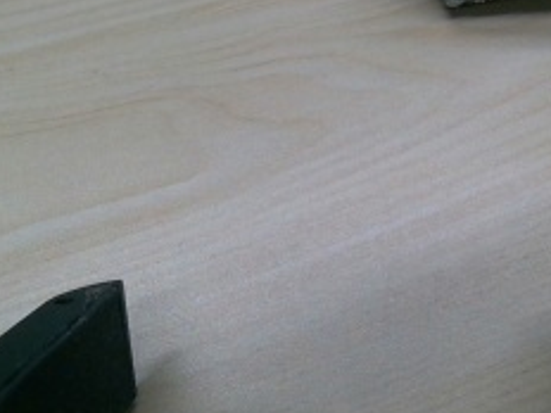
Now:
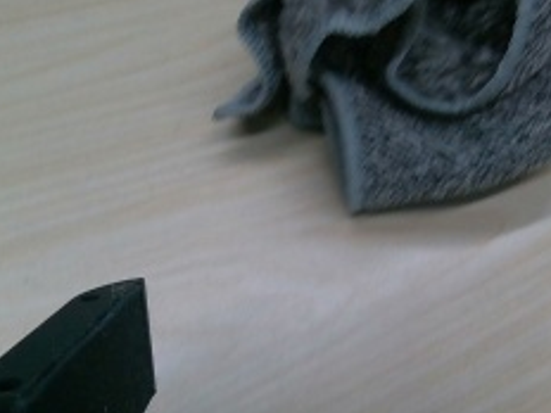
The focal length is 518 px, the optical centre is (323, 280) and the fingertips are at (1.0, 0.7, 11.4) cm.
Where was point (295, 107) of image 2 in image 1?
out of view
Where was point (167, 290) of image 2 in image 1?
[246, 82]
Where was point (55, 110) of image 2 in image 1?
out of view
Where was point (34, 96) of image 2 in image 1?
out of view
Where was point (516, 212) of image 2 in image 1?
out of view
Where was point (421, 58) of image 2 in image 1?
out of view
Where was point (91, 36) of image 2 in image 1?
out of view
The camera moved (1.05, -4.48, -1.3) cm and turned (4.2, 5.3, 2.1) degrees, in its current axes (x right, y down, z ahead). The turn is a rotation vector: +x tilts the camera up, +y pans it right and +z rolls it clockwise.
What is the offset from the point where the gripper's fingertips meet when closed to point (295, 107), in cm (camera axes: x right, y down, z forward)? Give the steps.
In image 1: out of view, so can't triangulate
Depth by eye: about 17.8 cm
Right of the camera = (x - centre x) * depth / focal length = (295 - 323) * 17.8 / 518 = -1.0 cm
Down from the camera = (y - centre y) * depth / focal length = (107 - 280) * 17.8 / 518 = -5.9 cm
From the fingertips = (right, down, depth) - fingertips = (-1.0, -5.9, 17.8) - (1.0, 0.7, 11.4) = (-2.0, -6.6, 6.4) cm
Between the fingers? no
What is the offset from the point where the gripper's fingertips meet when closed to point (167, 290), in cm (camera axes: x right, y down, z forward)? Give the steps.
In image 1: (246, 82)
Lens distortion: small
Corrected for the turn = (246, 82) rotated by (-4.2, -5.3, -2.1) degrees = (192, 125)
Parallax in y = 125 - 290 = -165 px
Pixels from centre = 125 - 280 = -155 px
Depth = (focal length * move down - pixels from centre * move ahead) / parallax = (518 * (-4.48) - (-155) * (-1.3)) / (-165) = (-2320.64 - 201.5) / (-165) = -2522.14 / (-165) = 15.3 cm
Right of the camera = (x - centre x) * depth / focal length = (167 - 323) * 15.3 / 518 = -4.6 cm
Down from the camera = (y - centre y) * depth / focal length = (290 - 280) * 15.3 / 518 = 0.3 cm
From the fingertips = (right, down, depth) - fingertips = (-4.6, 0.3, 15.3) - (1.0, 0.7, 11.4) = (-5.6, -0.4, 3.9) cm
Between the fingers? no
